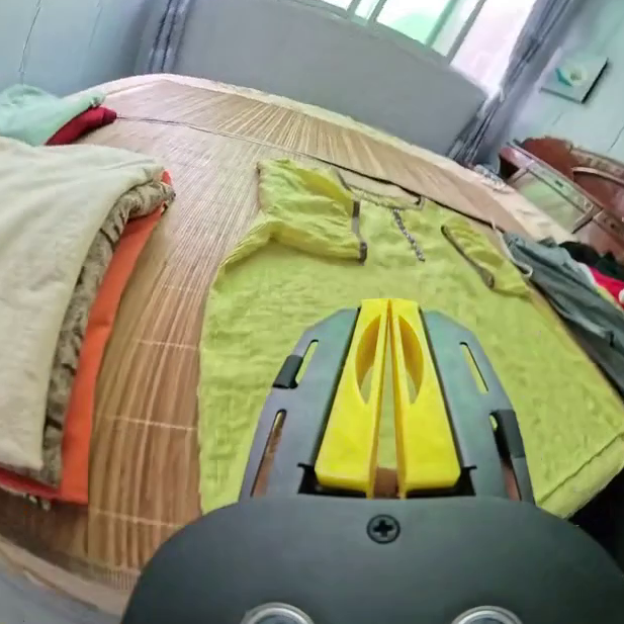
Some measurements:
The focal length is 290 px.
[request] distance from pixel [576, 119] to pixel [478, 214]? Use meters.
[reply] 1.72 meters.
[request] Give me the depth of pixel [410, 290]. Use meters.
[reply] 0.41 meters.
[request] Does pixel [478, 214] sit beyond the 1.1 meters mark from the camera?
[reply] No.
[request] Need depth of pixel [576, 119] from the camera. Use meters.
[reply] 1.19 meters.
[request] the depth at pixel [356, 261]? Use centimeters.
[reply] 43 centimeters.
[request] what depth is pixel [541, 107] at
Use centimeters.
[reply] 148 centimeters.
